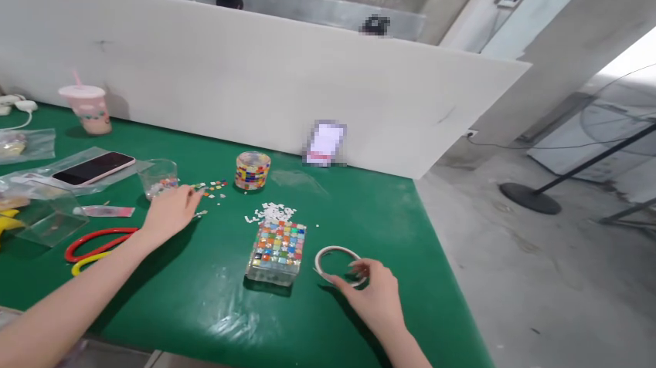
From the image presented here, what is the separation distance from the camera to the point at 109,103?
0.570 metres

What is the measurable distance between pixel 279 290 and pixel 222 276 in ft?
0.308

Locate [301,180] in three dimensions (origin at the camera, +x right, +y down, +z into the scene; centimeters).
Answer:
(-7.2, -1.3, 62.9)

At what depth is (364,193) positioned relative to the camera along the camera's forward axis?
2.162 ft

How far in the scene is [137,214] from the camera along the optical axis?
1.326ft

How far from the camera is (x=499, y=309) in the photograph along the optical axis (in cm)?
145.2

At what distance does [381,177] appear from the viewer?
2.439ft

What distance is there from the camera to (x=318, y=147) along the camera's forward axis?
2.182 ft

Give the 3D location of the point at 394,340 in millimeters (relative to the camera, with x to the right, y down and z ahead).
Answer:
(78, 259, 347)

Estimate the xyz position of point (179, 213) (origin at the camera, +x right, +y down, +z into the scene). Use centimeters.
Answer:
(-22.6, 6.1, 34.0)

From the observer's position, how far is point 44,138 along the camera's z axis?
456 mm

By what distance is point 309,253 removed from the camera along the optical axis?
0.458 metres

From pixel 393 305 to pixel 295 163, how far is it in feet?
1.518

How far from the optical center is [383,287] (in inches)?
15.25

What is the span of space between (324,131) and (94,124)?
0.593 m
